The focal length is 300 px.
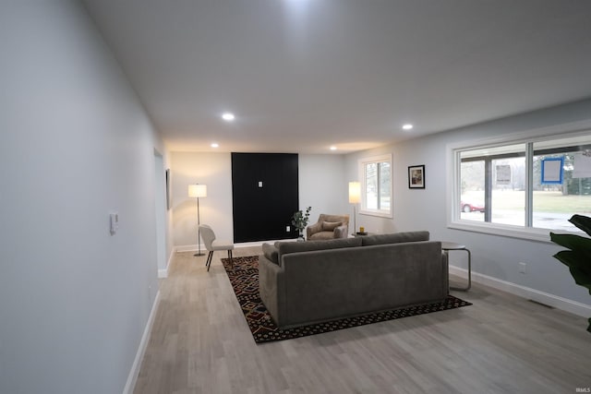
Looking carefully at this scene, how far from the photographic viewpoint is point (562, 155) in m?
3.65

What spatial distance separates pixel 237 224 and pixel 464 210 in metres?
4.92

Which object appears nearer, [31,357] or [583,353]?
[31,357]

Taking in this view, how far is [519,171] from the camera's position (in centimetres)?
414

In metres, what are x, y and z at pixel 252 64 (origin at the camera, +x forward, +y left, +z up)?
(2.23, 0.31, 0.97)

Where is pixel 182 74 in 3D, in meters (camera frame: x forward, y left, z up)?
(2.40, 0.89, 0.97)

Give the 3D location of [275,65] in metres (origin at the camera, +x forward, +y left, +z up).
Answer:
(2.25, 0.15, 0.97)

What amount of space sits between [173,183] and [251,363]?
5410 mm

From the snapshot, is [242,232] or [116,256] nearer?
[116,256]

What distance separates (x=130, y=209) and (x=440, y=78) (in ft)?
9.22

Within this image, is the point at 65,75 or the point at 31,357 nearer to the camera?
the point at 31,357

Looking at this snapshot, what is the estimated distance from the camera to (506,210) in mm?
4336

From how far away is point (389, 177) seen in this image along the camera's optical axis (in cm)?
671

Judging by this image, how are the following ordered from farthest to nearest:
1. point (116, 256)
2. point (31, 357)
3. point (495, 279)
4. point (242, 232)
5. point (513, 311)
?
point (242, 232), point (495, 279), point (513, 311), point (116, 256), point (31, 357)

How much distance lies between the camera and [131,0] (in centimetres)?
146

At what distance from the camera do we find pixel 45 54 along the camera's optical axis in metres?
1.11

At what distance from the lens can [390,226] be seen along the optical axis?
6512mm

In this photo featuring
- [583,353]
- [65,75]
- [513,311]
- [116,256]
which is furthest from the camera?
[513,311]

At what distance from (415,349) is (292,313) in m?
1.20

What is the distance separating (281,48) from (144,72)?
115 cm

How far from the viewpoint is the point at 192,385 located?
229cm

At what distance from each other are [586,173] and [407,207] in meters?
2.83

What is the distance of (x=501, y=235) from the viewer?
423cm
